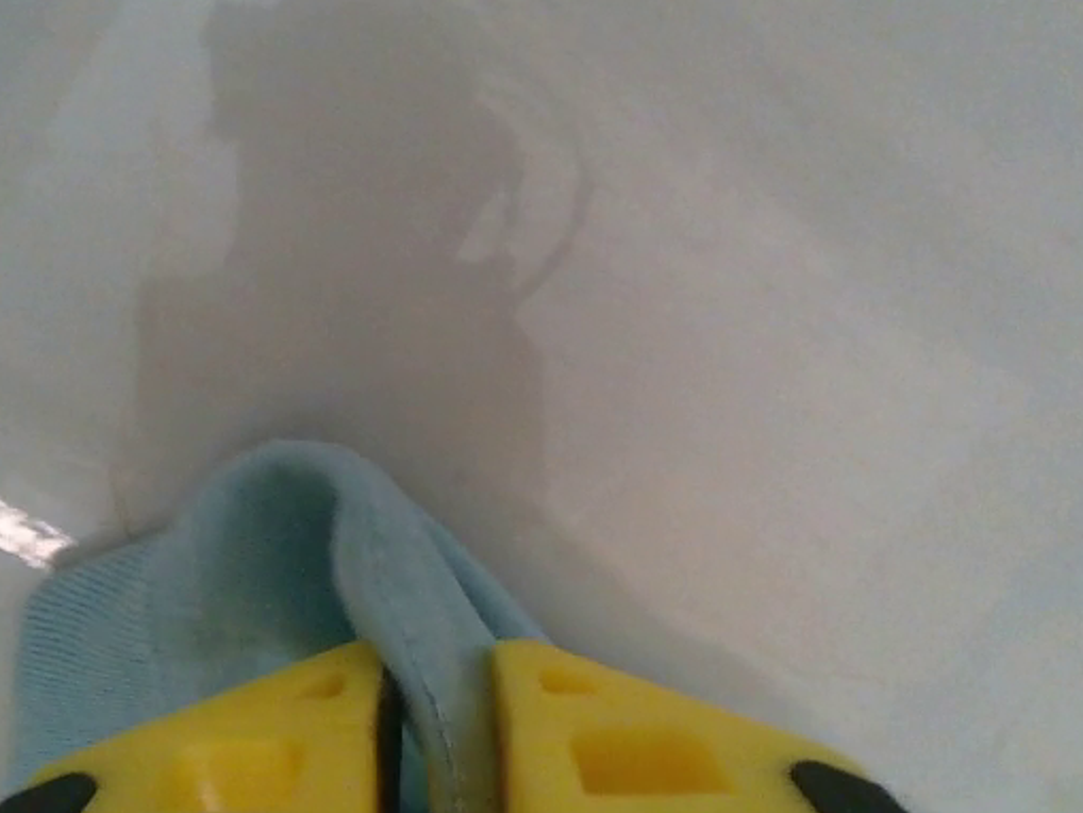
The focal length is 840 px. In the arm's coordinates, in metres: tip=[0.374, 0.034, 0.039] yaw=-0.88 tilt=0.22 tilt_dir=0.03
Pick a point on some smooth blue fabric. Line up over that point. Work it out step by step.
Smooth blue fabric: at (303, 554)
Where the gripper would land: (442, 682)
Error right in the image ≈ -0.015 m
Error up in the image ≈ 0.011 m
Image right, in the arm's axes = (cos(yaw), sin(yaw)) = (cos(-0.88), sin(-0.88)) = (0.637, -0.771)
Image up, in the arm's axes = (-sin(yaw), cos(yaw)) = (0.771, 0.637)
Move = error right * image right + error up * image up = -0.015 * (0.637, -0.771) + 0.011 * (0.771, 0.637) = (-0.001, 0.019) m
Target = tip + move = (0.374, 0.034) + (-0.001, 0.019) = (0.373, 0.053) m
Distance to move = sqrt((-0.001)^2 + 0.019^2) = 0.019 m
Lined up to begin with (within 0.02 m)? 0.019 < 0.02, so yes
